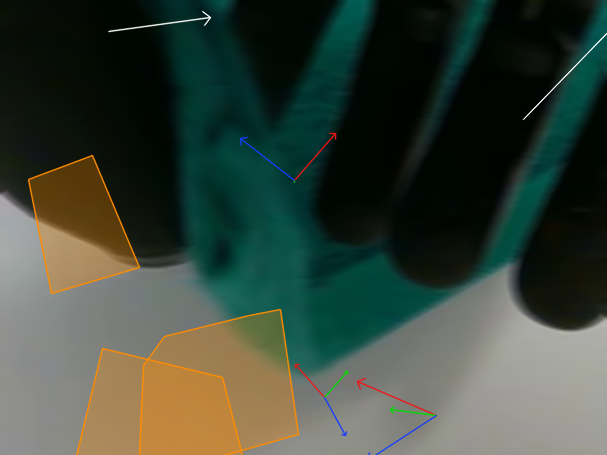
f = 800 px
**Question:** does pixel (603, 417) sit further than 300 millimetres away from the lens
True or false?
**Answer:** false

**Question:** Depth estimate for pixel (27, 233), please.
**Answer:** 199 millimetres

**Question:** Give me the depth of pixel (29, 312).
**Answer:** 195 millimetres

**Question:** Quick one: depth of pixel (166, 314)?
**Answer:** 200 millimetres

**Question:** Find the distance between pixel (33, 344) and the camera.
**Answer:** 193 millimetres

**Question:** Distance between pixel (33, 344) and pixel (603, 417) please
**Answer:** 151 millimetres

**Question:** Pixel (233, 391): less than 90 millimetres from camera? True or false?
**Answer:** false

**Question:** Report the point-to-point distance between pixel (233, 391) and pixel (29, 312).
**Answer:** 53 millimetres

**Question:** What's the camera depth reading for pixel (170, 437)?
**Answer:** 192 millimetres

